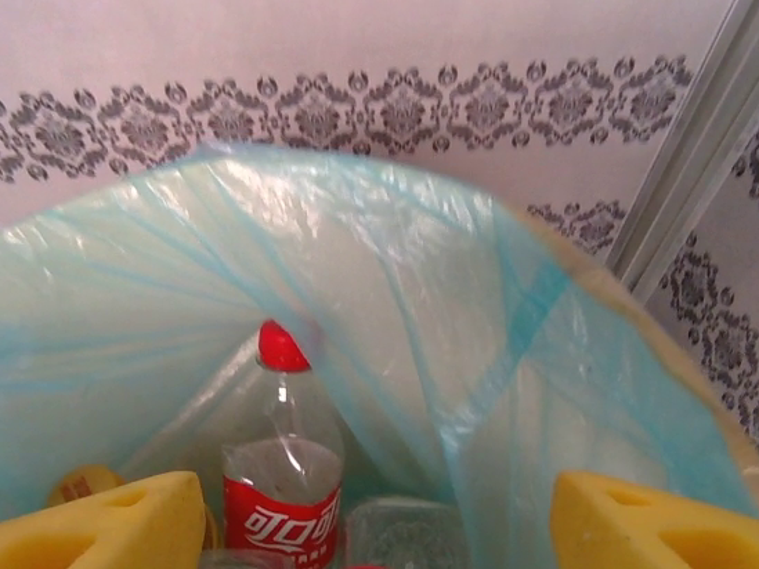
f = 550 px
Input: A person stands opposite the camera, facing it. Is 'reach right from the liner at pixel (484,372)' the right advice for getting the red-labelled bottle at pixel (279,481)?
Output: Yes
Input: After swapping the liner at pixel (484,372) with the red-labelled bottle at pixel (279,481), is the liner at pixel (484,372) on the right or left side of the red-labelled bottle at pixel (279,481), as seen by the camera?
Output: Left
